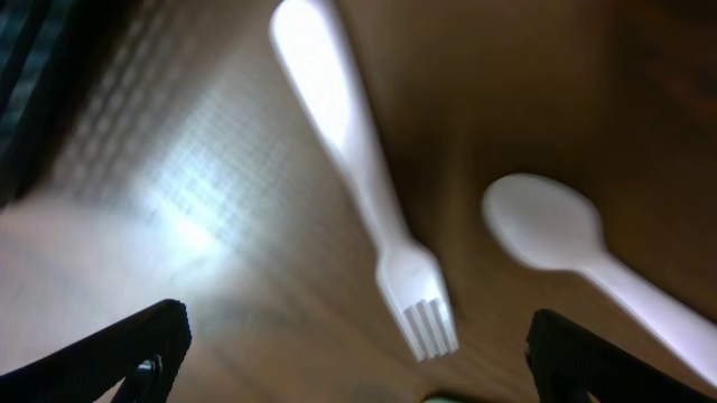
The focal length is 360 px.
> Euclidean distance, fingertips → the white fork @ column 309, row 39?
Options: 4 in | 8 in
4 in
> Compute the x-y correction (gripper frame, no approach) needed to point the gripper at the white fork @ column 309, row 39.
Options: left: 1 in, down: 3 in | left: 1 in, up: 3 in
left: 1 in, up: 3 in
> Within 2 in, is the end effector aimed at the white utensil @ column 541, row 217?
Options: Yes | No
No
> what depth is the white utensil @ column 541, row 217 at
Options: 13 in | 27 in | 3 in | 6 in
6 in
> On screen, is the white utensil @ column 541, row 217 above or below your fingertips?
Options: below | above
above
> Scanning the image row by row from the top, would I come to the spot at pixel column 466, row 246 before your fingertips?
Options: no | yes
yes
